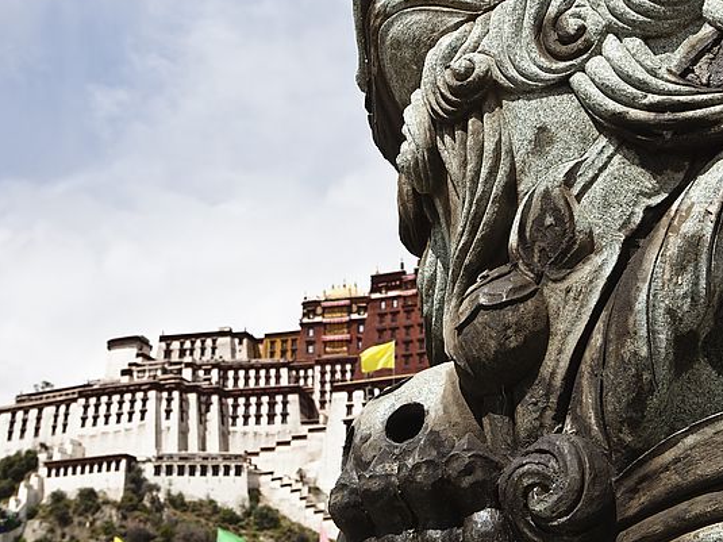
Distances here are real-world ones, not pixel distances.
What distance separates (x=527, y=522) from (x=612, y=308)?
1.83 feet

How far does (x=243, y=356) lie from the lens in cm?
5382

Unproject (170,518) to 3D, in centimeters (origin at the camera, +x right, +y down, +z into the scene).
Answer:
(-762, 993, 4112)

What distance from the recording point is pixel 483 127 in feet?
9.40

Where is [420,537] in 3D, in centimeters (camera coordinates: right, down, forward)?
(16, 68, 257)

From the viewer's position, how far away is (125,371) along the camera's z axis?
50.0m

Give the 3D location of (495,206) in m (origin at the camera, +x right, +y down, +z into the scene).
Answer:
(0.38, -0.18, 2.73)

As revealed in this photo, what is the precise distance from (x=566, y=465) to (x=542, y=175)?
0.82 meters

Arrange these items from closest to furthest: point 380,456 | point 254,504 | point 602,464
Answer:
point 602,464, point 380,456, point 254,504

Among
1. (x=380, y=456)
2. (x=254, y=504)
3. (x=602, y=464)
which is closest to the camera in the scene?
(x=602, y=464)

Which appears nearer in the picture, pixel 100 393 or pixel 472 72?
pixel 472 72

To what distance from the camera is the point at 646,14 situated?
264 centimetres

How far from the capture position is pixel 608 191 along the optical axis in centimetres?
255

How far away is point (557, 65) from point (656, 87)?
13.0 inches

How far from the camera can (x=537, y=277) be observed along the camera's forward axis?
8.38 ft

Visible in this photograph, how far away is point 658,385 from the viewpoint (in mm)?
2345

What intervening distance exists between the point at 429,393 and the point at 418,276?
603mm

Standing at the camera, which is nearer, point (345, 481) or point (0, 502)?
point (345, 481)

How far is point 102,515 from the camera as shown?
41497 mm

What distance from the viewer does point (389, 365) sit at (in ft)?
106

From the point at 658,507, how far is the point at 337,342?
45.6 meters

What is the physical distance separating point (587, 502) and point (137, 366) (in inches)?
1920

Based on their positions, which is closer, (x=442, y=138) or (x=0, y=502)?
(x=442, y=138)
